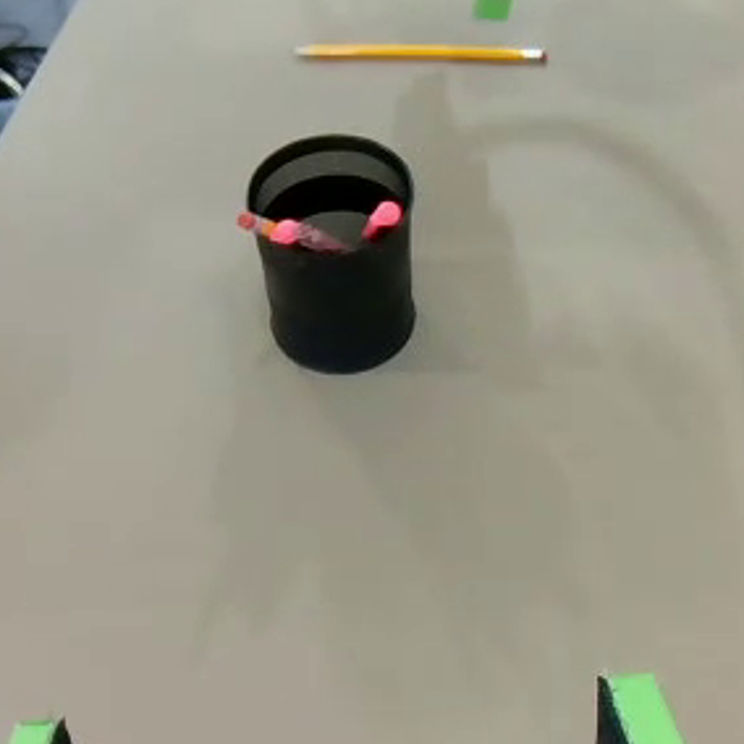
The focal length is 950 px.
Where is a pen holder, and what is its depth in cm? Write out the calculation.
Location: (347, 313)
Opposite edges: (328, 137), (333, 370)
Size in pixels = √((333 − 328)² + (370 − 137)²) = 233 px
True size ≈ 12.4 cm
Depth = focal length × true size ÷ size in pixels = 950 × 12.4 ÷ 233 = 50.6 cm
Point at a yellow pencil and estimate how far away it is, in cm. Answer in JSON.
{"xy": [305, 51], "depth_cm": 65.8}
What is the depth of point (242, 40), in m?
0.675
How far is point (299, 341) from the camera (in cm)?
50.3
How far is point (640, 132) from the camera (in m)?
0.597
